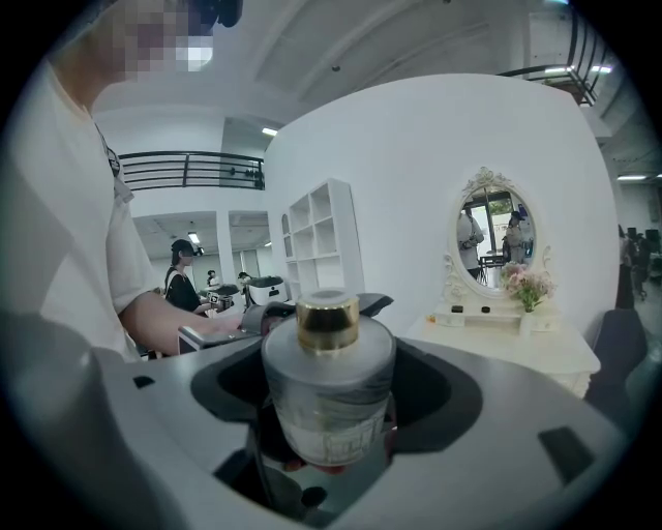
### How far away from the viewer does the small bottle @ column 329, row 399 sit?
0.061 metres

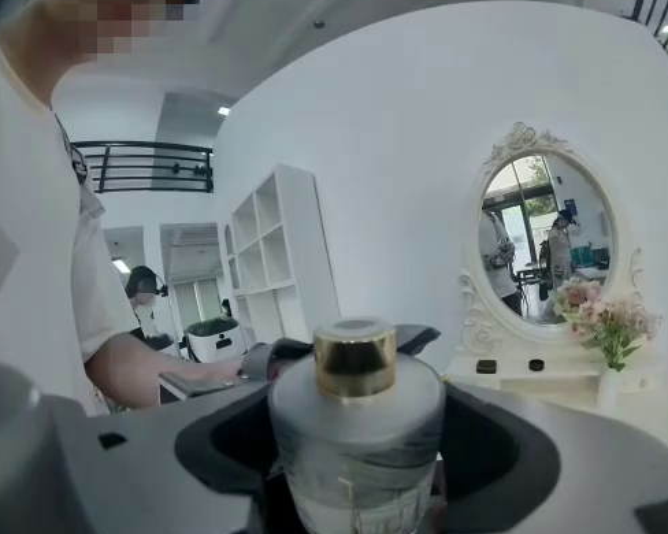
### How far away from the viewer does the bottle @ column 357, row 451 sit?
0.046 metres

